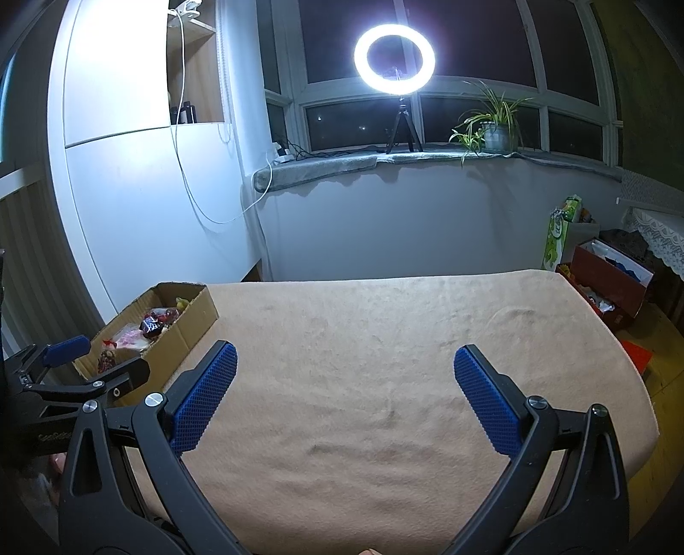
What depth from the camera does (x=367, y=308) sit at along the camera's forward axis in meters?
0.409

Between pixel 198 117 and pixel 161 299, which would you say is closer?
pixel 161 299

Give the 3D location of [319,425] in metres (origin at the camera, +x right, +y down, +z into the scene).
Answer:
(-0.024, 0.157, 0.234)

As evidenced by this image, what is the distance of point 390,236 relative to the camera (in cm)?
85.5

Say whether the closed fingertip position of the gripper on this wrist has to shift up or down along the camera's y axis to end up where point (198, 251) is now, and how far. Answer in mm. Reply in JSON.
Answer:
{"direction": "up", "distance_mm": 87}

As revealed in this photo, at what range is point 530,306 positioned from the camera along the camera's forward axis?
338 millimetres

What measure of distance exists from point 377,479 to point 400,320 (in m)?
0.232

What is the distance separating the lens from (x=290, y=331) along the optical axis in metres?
0.377

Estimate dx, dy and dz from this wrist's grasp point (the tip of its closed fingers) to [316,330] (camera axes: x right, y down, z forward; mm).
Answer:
(-40, 50, 248)

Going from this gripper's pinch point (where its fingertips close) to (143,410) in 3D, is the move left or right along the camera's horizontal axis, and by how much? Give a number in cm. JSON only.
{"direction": "left", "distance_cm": 6.1}

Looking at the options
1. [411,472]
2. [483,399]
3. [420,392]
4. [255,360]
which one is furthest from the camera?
[255,360]

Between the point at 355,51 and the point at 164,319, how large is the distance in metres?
0.913

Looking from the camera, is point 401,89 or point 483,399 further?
point 401,89

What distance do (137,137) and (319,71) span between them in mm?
1252

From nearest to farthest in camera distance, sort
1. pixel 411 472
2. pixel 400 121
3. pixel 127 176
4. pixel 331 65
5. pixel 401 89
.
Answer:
pixel 411 472, pixel 127 176, pixel 401 89, pixel 400 121, pixel 331 65

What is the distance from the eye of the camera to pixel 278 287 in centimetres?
49.4

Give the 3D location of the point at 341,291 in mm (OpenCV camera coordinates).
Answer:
(-2, 36, 459)

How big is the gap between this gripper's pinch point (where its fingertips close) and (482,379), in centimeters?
7.1

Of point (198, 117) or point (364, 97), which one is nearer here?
point (198, 117)

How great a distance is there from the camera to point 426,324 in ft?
1.170

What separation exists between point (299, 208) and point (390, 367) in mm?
682

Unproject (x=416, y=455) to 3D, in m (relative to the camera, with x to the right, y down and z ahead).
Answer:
(0.067, 0.168, 0.190)

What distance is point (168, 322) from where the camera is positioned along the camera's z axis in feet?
1.184

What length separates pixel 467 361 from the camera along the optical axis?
0.294ft

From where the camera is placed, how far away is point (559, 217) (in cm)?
67.7

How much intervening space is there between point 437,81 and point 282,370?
159.7 centimetres

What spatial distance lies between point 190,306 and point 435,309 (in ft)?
1.233
